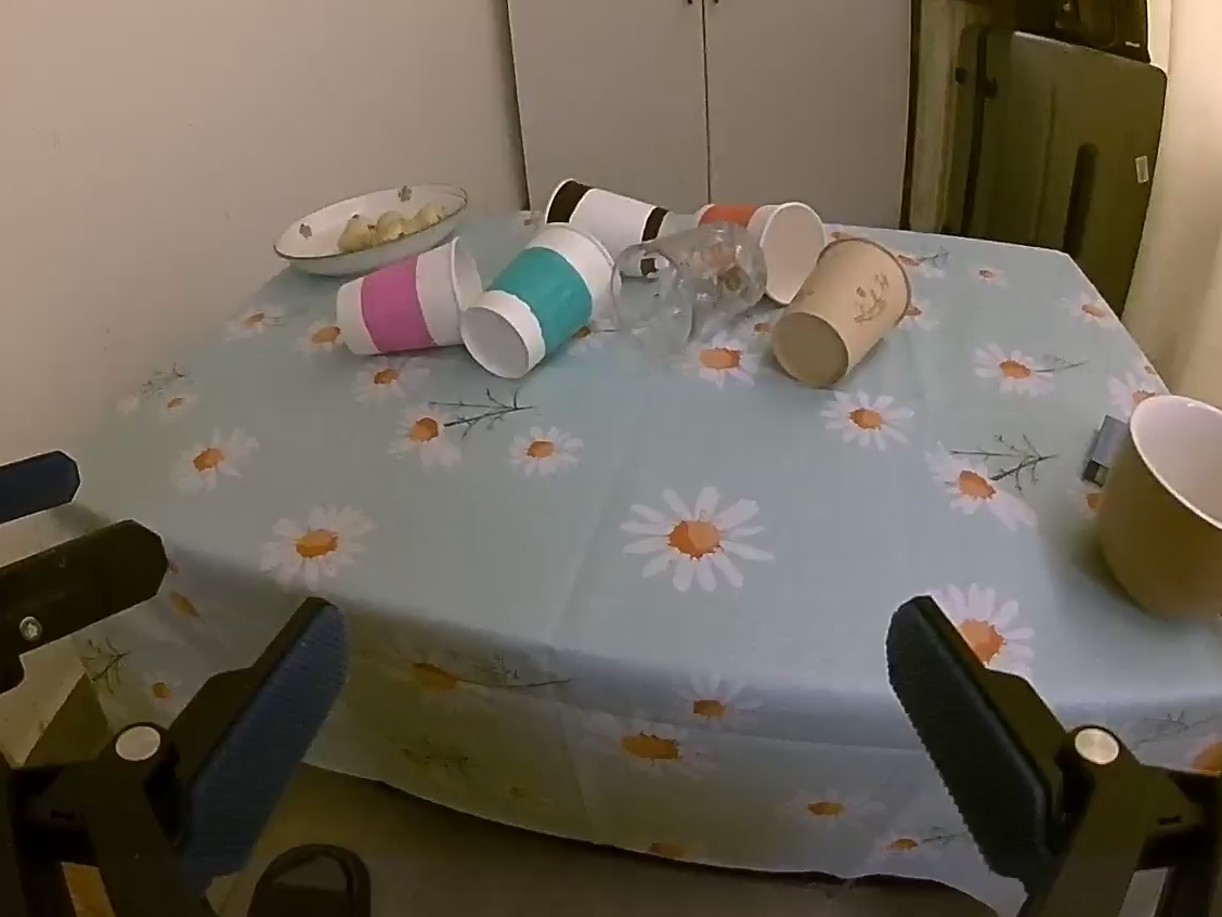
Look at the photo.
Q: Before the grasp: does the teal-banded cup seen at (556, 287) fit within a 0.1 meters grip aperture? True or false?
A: True
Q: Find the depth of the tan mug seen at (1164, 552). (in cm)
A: Approximately 19.8 centimeters
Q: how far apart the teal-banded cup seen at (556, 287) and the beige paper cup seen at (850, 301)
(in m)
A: Approximately 0.177 meters
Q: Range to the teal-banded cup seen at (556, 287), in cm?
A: Approximately 40.4 centimeters
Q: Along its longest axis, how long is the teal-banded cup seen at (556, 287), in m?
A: Approximately 0.110 meters
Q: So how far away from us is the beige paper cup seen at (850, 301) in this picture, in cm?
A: Approximately 36.4 centimeters
